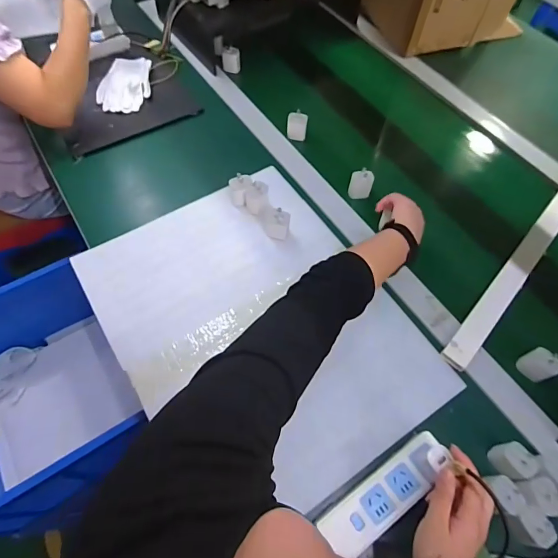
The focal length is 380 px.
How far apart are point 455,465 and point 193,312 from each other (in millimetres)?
428

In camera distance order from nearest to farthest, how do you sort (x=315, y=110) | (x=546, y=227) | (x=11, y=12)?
(x=546, y=227), (x=315, y=110), (x=11, y=12)

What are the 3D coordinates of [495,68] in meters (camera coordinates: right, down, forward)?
(1.090, -1.056, 1.917)

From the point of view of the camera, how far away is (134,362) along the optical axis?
58.4 centimetres

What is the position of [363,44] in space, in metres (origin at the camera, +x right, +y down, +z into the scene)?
(0.210, -0.581, 0.944)

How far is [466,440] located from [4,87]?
3.095 feet

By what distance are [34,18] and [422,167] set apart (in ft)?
3.684

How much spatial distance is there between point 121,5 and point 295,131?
2.148 feet

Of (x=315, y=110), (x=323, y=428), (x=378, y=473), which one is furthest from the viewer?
(x=315, y=110)

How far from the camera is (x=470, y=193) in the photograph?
0.798m

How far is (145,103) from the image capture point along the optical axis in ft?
2.773

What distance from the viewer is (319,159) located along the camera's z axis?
856 mm

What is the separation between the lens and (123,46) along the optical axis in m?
0.946

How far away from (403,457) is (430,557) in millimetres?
109

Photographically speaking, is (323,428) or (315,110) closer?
(323,428)

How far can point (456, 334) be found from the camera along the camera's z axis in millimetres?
592

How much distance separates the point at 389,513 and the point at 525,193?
2.081 ft

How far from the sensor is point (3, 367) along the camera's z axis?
3.000ft

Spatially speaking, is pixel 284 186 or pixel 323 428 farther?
pixel 284 186

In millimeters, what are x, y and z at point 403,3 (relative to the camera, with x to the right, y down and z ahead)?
(286, -632, 875)

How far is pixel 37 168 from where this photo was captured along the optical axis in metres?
0.909

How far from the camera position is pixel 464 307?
0.633 m
